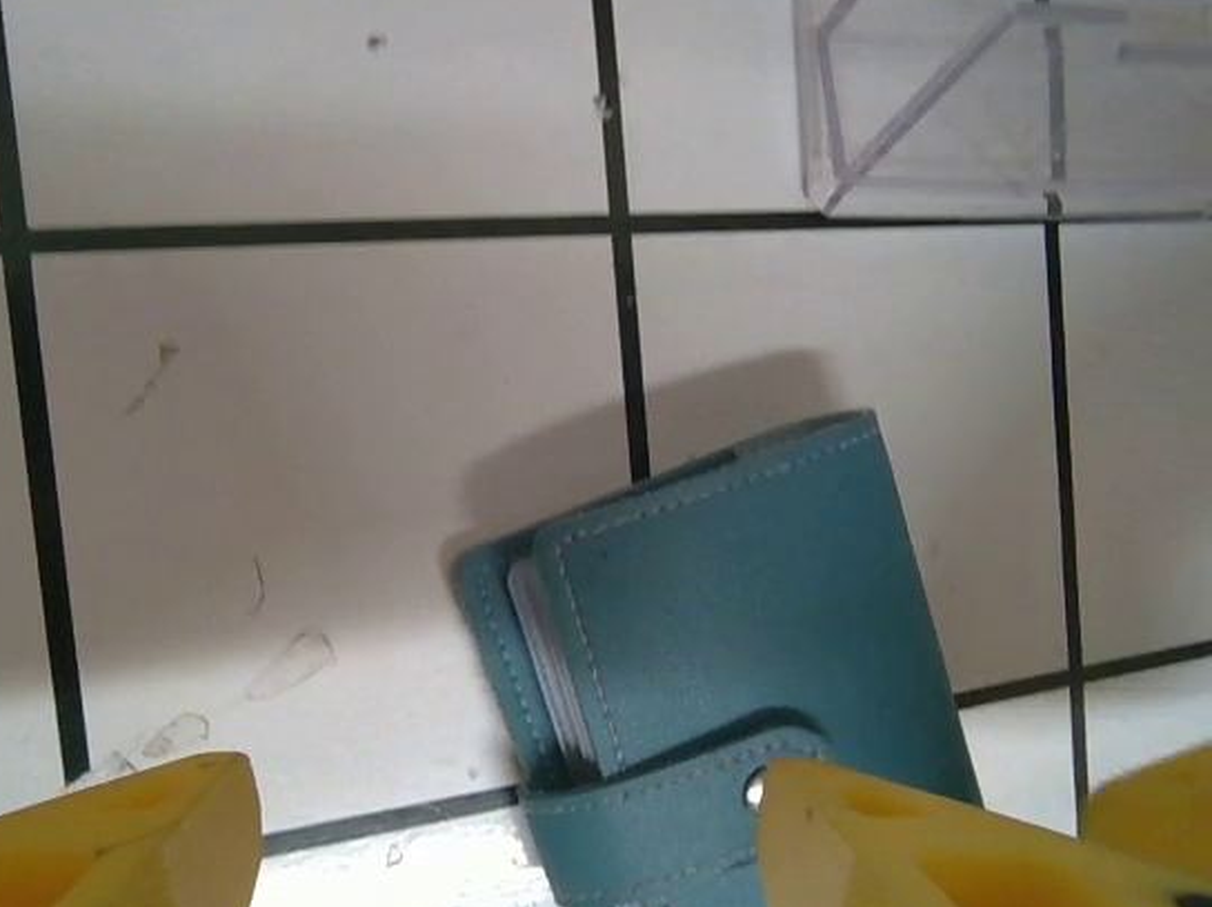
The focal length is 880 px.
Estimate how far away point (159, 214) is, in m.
0.138
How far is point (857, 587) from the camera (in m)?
0.150
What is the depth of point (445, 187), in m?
0.150
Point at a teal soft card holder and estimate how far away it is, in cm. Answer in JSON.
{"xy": [719, 619], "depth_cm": 14.4}
